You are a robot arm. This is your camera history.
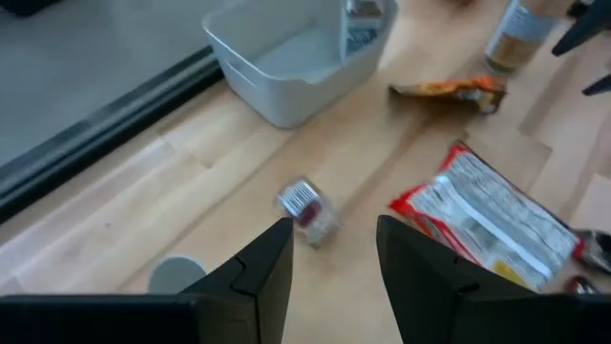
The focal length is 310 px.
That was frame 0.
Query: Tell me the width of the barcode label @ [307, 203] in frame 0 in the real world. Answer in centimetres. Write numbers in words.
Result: three centimetres
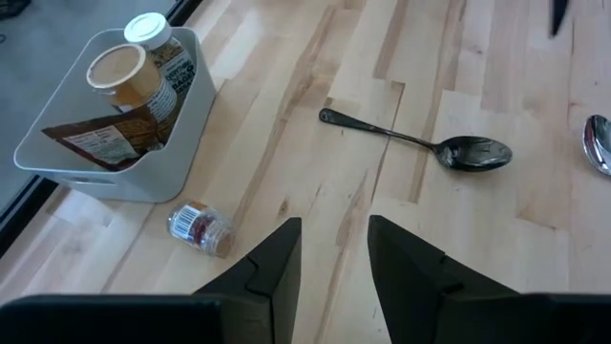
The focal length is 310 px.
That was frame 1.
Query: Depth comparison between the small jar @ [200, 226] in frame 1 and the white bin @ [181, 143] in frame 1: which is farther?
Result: the white bin
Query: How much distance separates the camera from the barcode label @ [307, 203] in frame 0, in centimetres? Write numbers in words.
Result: twenty-seven centimetres
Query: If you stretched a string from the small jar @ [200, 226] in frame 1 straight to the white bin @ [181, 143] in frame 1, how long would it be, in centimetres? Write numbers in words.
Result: ten centimetres
